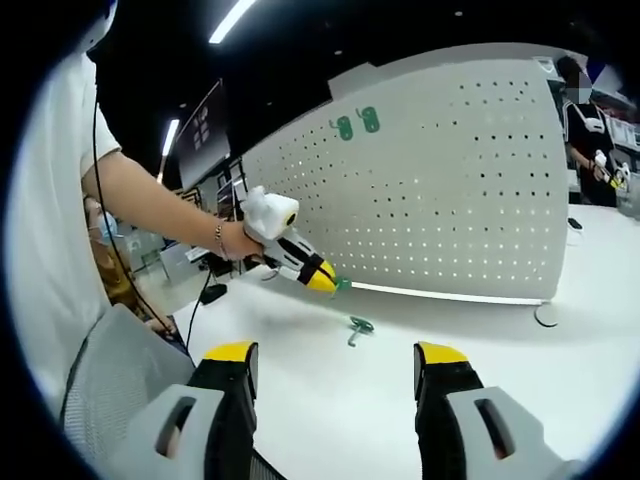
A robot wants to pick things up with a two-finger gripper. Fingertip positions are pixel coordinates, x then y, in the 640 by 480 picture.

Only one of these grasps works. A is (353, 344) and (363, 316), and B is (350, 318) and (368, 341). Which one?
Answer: A

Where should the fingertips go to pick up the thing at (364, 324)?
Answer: [[341, 324], [384, 329]]

